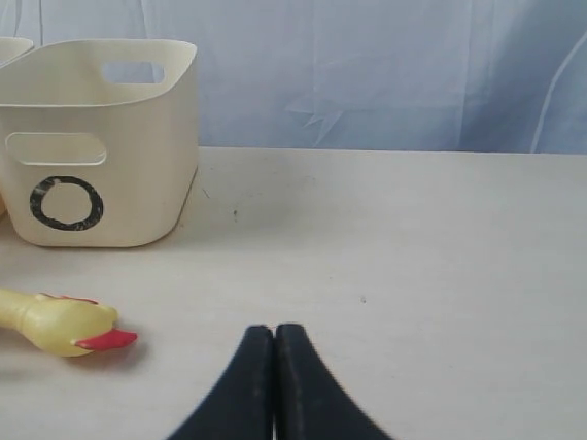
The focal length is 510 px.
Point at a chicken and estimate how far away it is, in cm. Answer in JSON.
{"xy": [66, 327], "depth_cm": 34.9}
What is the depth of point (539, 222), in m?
0.526
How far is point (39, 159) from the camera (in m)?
0.506
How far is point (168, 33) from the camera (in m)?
0.738
